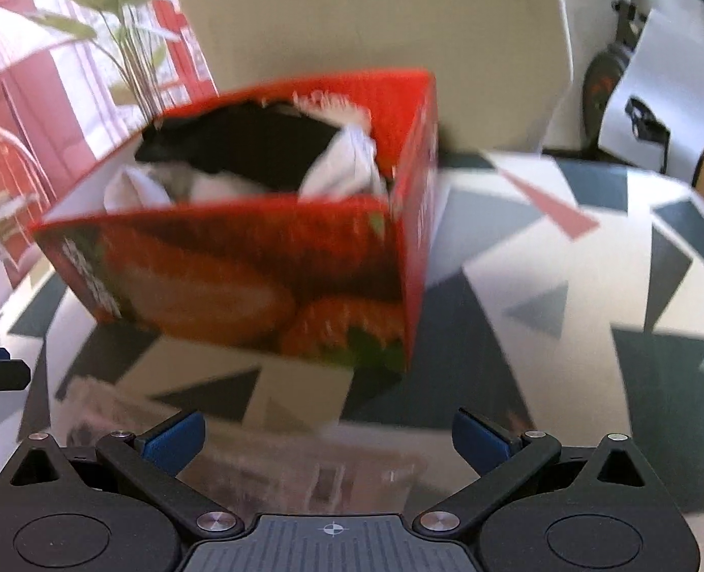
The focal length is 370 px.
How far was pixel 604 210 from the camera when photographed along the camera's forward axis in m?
0.34

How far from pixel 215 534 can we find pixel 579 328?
0.881ft

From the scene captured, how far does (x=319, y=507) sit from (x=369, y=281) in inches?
4.90

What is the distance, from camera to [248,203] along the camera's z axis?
16.6 cm

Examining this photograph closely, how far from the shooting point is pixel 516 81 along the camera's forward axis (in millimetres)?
369

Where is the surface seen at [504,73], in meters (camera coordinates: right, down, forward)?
(0.177, -0.246, 0.361)

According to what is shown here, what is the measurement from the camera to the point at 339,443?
0.21m

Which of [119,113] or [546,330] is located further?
[119,113]

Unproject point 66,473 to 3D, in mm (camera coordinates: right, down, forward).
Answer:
(-59, 37, 55)

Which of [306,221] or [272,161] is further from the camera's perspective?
[272,161]

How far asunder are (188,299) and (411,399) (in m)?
0.16

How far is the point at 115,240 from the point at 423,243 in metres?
0.20

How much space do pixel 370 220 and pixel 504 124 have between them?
0.38 m

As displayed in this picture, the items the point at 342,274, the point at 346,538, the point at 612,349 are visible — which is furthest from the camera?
the point at 612,349

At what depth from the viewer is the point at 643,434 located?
0.17 meters

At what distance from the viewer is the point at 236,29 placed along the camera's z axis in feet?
1.15

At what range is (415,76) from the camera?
0.30 m

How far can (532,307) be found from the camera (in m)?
0.26

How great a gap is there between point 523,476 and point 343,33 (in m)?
0.41

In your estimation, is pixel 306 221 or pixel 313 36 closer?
pixel 306 221

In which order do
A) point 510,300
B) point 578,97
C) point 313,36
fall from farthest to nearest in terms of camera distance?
point 578,97
point 313,36
point 510,300

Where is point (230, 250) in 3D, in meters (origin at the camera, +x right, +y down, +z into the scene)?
(-0.062, -0.019, 0.189)

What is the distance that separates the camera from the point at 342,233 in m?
0.16
